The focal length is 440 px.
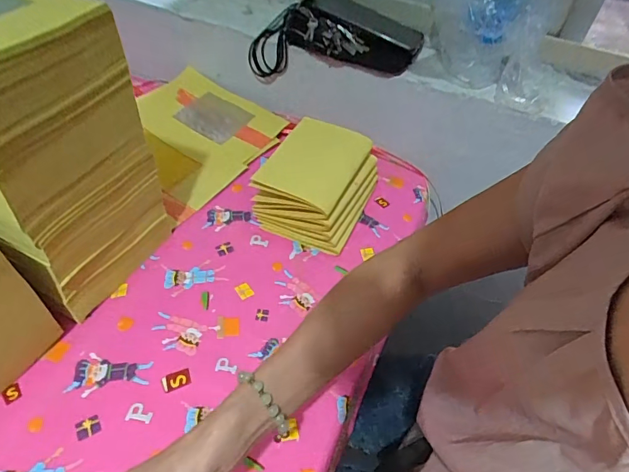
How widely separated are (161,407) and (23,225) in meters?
0.212

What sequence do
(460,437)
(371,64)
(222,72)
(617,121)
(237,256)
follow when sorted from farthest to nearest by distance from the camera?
(222,72) → (371,64) → (237,256) → (460,437) → (617,121)

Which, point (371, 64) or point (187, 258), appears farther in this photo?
point (371, 64)

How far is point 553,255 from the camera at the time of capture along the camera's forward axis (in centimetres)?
28.7

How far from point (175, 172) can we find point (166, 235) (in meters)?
0.122

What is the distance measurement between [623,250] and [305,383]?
23.4 centimetres

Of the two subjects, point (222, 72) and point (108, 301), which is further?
point (222, 72)

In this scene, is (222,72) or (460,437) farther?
(222,72)

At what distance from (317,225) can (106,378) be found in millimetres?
287

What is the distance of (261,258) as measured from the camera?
565 mm

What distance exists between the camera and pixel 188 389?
0.447m

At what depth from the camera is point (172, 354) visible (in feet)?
1.548

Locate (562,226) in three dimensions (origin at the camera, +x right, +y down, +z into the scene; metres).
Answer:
(0.157, -0.006, 0.276)

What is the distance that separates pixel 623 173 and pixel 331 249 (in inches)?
14.68

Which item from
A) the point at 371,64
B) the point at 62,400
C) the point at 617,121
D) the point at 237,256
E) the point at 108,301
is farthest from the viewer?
the point at 371,64

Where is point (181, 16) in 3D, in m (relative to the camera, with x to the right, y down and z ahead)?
(-0.226, -0.371, 0.750)

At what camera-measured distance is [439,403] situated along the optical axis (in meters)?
0.391

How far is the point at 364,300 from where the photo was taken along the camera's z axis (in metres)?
0.370

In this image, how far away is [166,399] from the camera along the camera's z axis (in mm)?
440

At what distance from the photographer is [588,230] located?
258 millimetres

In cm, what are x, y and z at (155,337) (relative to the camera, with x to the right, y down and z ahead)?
(-17.4, 11.2, 48.1)

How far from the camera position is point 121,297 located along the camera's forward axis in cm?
51.3

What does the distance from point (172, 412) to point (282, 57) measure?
50.7 cm
